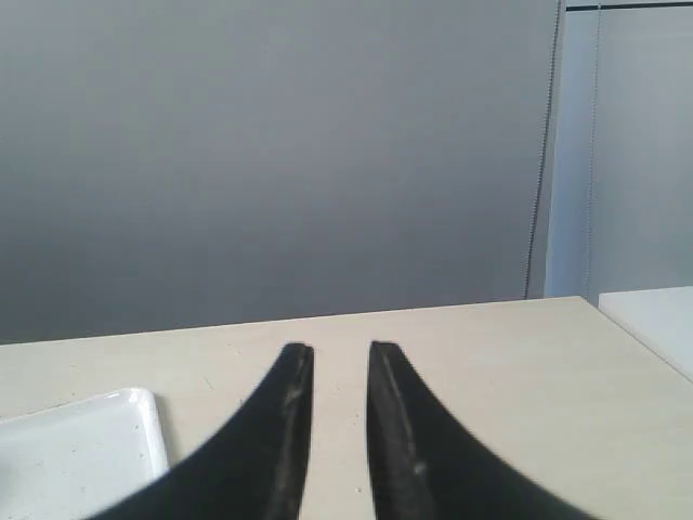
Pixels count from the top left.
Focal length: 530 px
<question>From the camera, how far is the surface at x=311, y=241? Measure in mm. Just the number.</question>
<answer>950</answer>
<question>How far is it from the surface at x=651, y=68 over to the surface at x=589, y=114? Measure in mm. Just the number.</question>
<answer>109</answer>
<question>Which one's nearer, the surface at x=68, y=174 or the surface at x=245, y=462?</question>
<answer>surface at x=245, y=462</answer>
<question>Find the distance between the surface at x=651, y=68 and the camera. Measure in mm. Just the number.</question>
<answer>837</answer>
